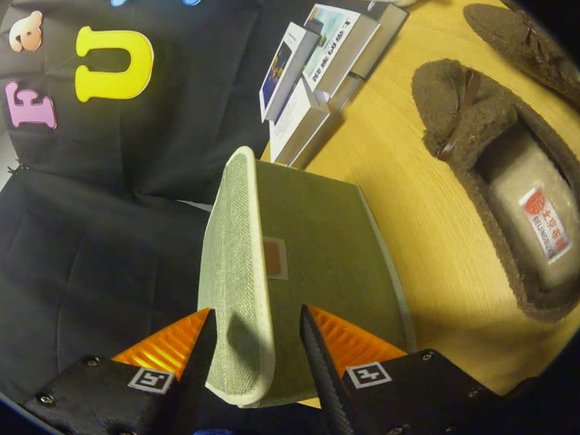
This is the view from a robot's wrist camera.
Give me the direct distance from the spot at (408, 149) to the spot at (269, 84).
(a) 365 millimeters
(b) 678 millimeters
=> (a)
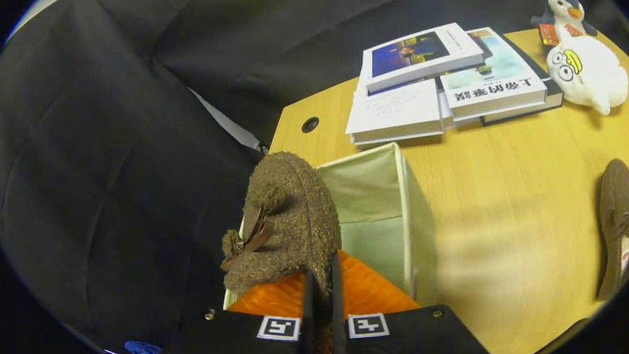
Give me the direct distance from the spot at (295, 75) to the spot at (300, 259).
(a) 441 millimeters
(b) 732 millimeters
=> (b)
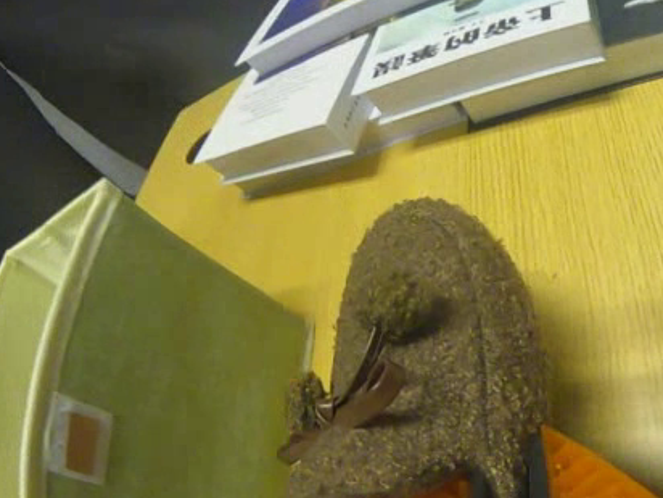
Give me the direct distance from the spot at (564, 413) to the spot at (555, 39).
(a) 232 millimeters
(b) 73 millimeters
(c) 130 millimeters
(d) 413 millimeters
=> (a)
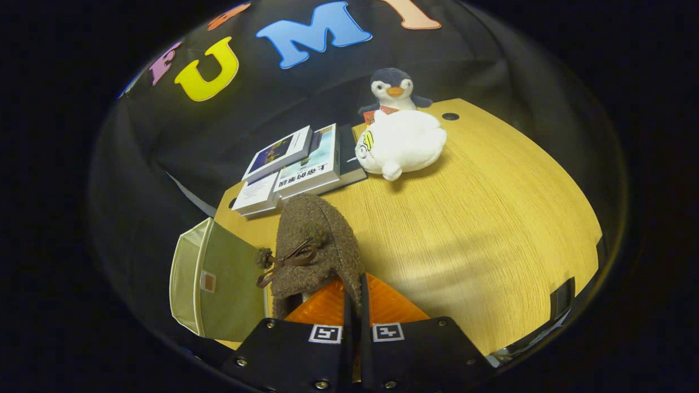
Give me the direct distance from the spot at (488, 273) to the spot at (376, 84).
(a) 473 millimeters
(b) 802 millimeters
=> (a)
